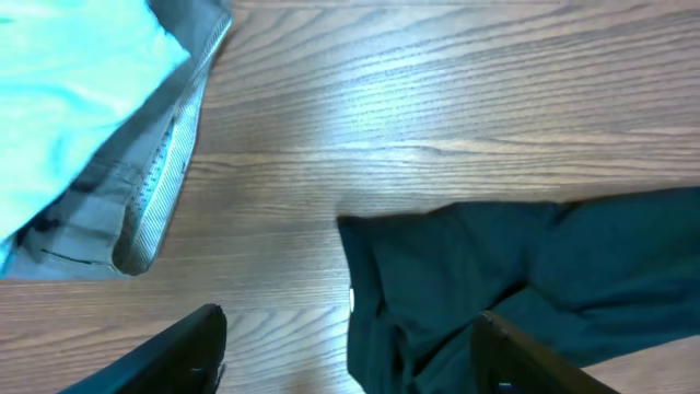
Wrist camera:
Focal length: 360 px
The approach-axis offset between the TCP and the fabric near (93, 236) is 13.9 centimetres.
The approach-axis offset between the TCP and the black garment near (582, 268) is 22.6 centimetres.
The lateral shift required before the jaws line up with the fabric near (93, 236) is 18.2 centimetres left.
For the fingers to line up with the black garment near (582, 268), the hand should shift 24.0 centimetres right.
